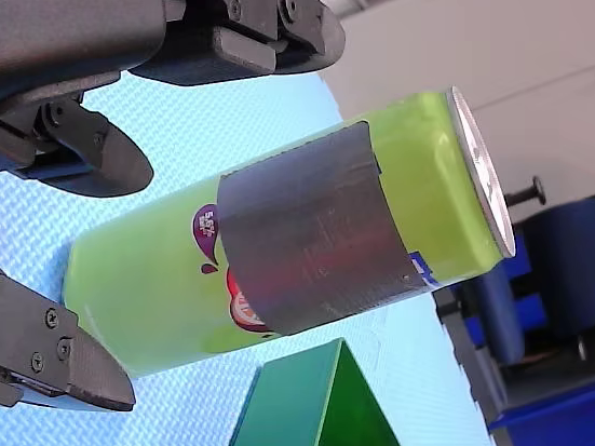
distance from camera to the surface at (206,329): 8.6in
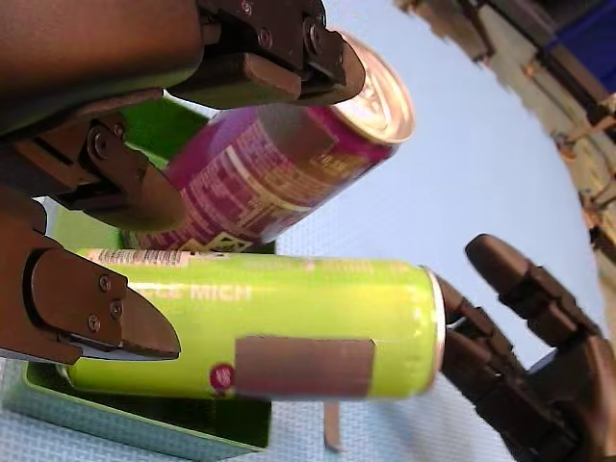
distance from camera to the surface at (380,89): 9.1in
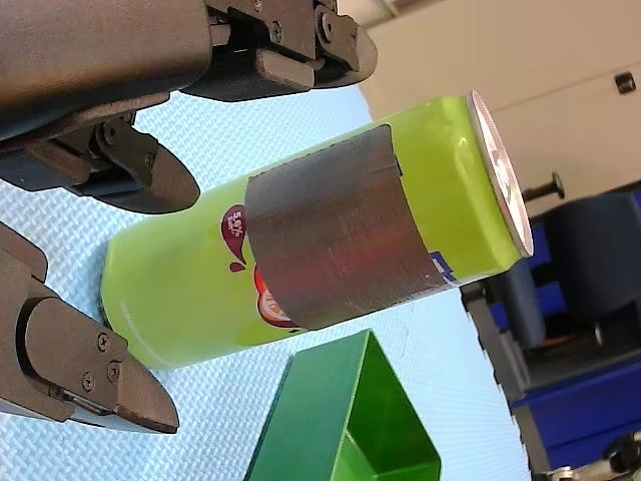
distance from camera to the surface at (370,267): 7.4in
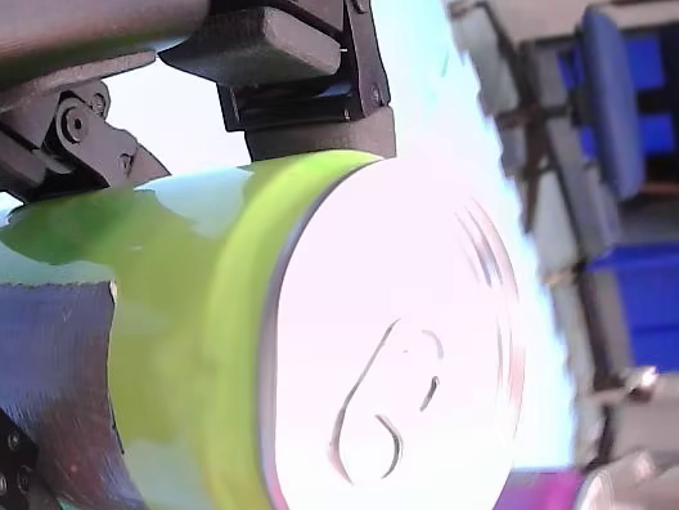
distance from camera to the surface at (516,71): 81.8in
